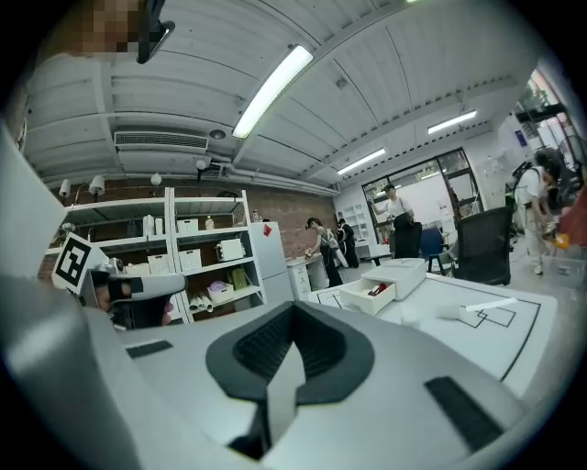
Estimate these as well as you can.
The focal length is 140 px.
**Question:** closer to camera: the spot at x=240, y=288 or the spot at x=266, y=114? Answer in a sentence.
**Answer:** In the depth comparison of the spot at x=240, y=288 and the spot at x=266, y=114, the closer one is the spot at x=266, y=114.

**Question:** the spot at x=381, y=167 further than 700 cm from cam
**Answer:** No.

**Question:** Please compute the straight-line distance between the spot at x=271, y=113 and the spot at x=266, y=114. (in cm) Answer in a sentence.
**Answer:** Taking depth into account, the spot at x=271, y=113 and the spot at x=266, y=114 are 7 cm apart.

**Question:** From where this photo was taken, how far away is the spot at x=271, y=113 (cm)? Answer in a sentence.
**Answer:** Looking through the camera, the spot at x=271, y=113 is about 136 cm away.

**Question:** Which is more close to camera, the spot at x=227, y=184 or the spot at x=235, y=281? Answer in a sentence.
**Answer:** In the comparison between the spot at x=227, y=184 and the spot at x=235, y=281, the closer to the camera is the spot at x=235, y=281.

